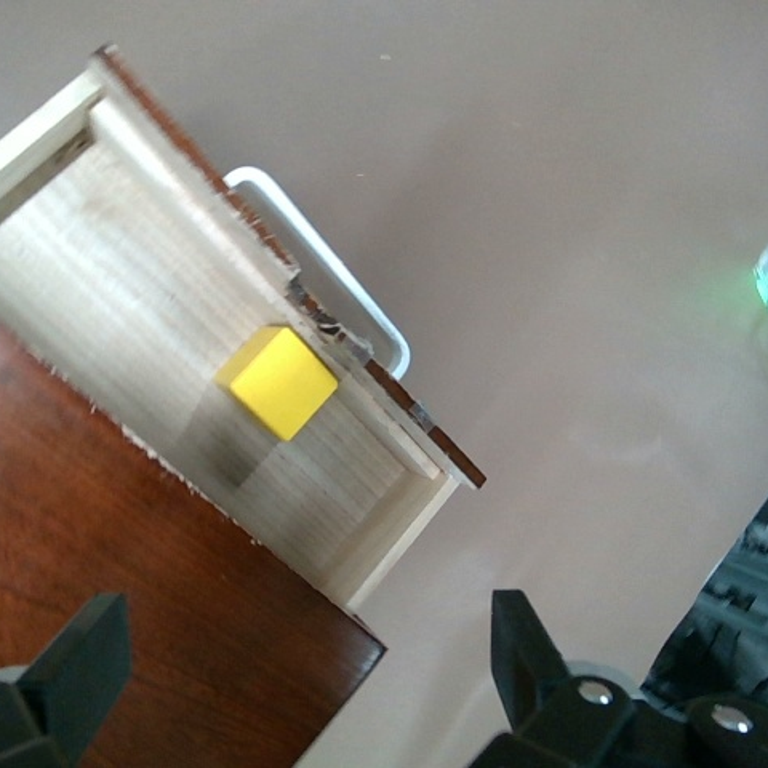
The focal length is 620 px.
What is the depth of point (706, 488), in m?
0.775
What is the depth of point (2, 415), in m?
0.271
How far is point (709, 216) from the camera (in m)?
0.716
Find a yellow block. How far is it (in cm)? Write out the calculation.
Pixel: (276, 375)
Opposite edges: (243, 345), (314, 413)
Span in pixels = sqrt((314 - 243)^2 + (413 - 345)^2) = 98 px
Real span: about 6.1 cm
Distance from the camera = focal length * real span / span in pixels = 620 * 6.1 / 98 = 38.6 cm
